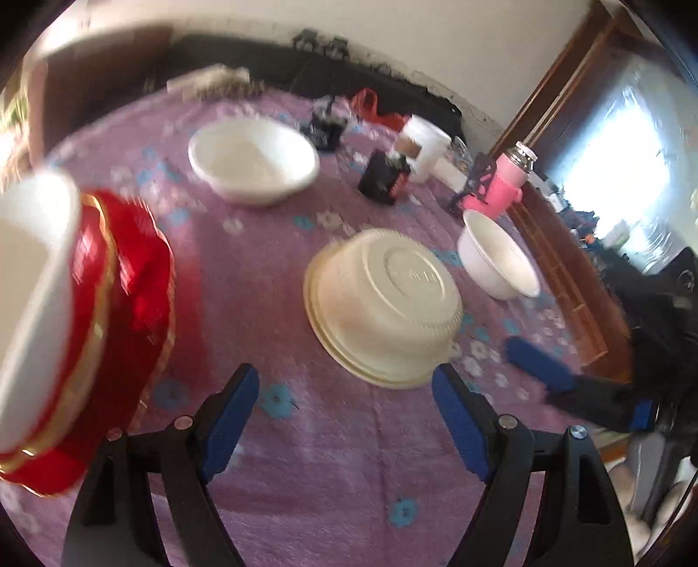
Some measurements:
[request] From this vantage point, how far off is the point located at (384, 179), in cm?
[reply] 31.0 cm
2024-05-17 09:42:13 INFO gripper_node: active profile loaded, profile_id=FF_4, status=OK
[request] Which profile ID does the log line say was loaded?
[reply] The log line says the loaded profile ID was FF_4.
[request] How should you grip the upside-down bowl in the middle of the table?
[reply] Gently, by its opposite sides
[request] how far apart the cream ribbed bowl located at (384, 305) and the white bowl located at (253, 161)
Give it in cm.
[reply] 23.0 cm
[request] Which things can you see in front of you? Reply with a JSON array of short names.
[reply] ["upside-down cream bowl", "white bowls", "red dishes with gold trim", "pink bottle", "white cup", "purple flowered tablecloth", "small black items", "window"]
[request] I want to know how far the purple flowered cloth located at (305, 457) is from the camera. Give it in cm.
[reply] 13.9 cm
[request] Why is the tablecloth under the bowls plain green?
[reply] The tablecloth isn't plain green; it's purple with a flower pattern.
